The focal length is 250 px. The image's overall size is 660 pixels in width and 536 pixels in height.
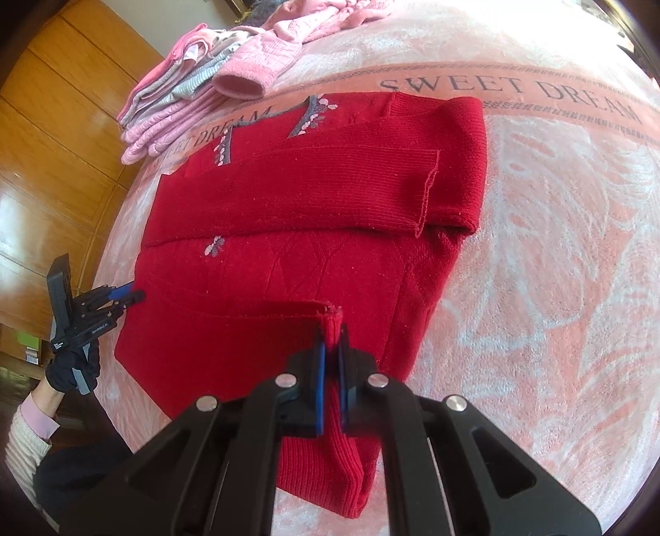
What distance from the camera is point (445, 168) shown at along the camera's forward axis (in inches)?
6.69

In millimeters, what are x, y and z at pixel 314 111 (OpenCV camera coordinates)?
(-21, -194, 265)

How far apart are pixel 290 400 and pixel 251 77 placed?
1.501ft

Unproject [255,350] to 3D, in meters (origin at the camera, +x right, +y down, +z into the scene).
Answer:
(-0.053, 0.056, 0.167)

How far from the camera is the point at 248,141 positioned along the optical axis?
31.2cm

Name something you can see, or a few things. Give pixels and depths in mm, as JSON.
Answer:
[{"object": "sweater", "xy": [314, 198], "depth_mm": 200}]

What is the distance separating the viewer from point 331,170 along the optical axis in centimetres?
20.8

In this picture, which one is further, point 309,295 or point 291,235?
point 291,235

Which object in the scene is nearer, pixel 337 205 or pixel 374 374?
pixel 374 374

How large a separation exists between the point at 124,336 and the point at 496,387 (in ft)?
1.461

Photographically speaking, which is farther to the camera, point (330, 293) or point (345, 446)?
point (330, 293)

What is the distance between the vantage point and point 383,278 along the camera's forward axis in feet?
0.561

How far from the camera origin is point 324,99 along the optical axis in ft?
0.864

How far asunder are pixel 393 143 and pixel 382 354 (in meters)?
0.173

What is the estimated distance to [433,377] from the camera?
0.456 feet

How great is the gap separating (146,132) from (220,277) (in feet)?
1.799

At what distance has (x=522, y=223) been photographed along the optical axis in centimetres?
14.3

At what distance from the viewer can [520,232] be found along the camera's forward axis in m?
0.142
